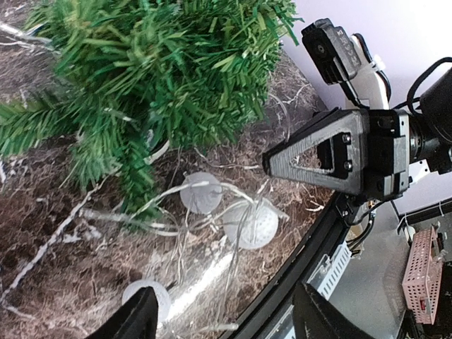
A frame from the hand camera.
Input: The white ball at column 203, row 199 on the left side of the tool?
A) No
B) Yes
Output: B
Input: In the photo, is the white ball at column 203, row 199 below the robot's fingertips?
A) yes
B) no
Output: B
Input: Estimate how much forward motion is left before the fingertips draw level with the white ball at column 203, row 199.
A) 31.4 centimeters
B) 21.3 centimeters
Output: B
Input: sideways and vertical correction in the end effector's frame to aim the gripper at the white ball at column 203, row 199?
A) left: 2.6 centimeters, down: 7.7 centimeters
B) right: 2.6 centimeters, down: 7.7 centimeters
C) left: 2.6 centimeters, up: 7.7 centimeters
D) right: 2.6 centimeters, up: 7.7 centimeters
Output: A
